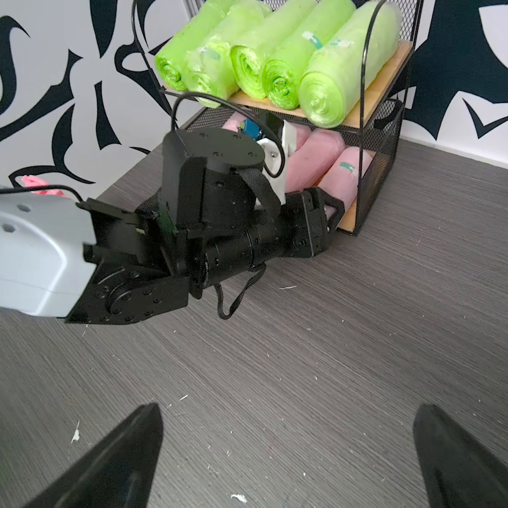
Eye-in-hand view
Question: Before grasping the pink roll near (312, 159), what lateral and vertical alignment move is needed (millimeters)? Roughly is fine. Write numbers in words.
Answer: twenty-five millimetres to the right and twenty millimetres up

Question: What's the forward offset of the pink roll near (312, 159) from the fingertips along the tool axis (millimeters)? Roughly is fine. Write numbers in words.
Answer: three hundred seventy millimetres

